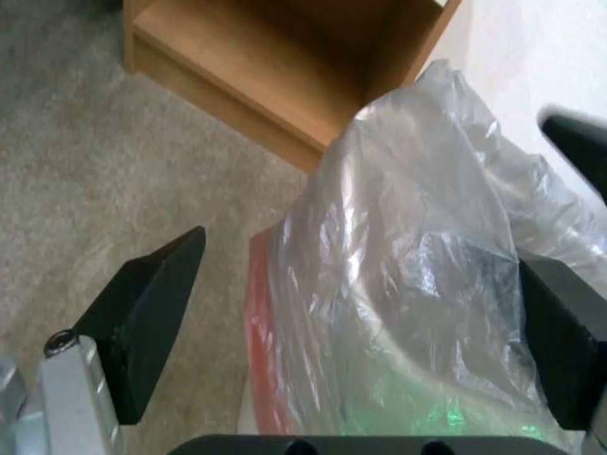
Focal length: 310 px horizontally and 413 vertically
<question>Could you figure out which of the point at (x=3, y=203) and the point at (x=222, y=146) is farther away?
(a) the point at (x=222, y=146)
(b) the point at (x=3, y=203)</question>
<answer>(a) the point at (x=222, y=146)</answer>
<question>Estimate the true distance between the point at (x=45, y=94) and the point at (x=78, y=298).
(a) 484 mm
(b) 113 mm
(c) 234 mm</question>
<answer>(c) 234 mm</answer>
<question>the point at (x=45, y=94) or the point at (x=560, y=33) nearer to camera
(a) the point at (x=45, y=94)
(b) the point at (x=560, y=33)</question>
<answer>(a) the point at (x=45, y=94)</answer>
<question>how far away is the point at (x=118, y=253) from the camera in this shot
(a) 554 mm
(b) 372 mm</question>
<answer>(b) 372 mm</answer>
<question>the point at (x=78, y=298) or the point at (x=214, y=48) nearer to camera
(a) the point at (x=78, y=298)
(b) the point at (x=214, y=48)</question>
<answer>(a) the point at (x=78, y=298)</answer>
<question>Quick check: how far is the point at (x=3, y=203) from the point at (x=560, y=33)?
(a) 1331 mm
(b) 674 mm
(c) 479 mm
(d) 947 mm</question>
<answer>(d) 947 mm</answer>
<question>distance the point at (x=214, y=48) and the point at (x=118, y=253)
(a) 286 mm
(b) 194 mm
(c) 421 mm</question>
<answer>(a) 286 mm</answer>
